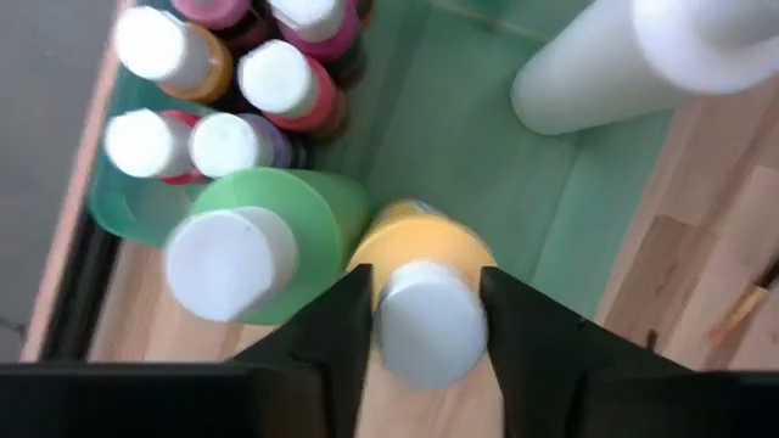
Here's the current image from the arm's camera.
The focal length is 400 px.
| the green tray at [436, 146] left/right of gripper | right |
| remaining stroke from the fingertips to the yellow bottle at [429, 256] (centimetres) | 0.9 |
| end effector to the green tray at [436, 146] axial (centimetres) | 15.6 |
